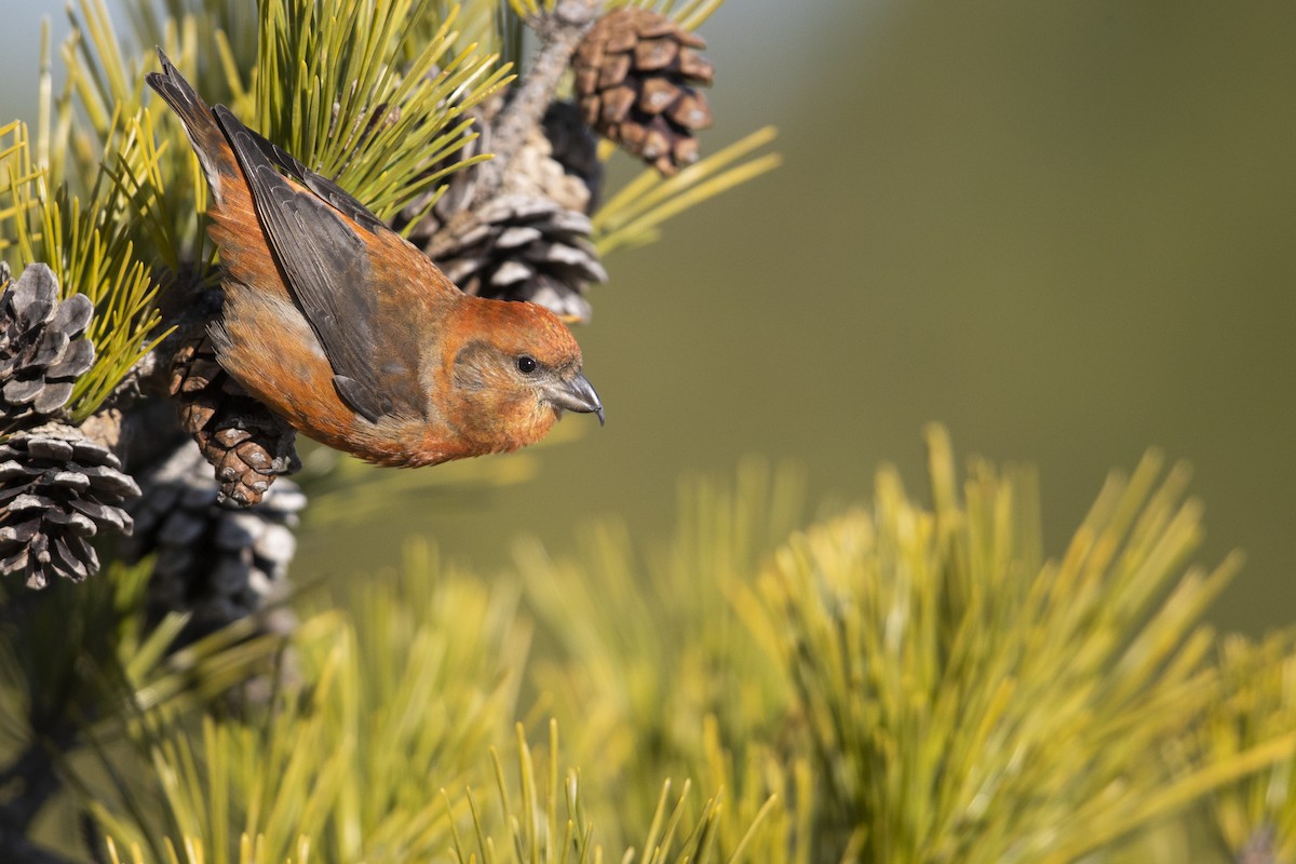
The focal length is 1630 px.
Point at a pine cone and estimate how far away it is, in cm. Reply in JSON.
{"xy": [213, 547], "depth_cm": 40.6}
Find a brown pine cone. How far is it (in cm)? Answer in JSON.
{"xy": [229, 426], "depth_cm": 36.8}
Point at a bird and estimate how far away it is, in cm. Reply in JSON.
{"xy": [363, 316], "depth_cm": 46.2}
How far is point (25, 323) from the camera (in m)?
0.340
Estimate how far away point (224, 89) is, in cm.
44.7
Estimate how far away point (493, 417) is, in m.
0.470
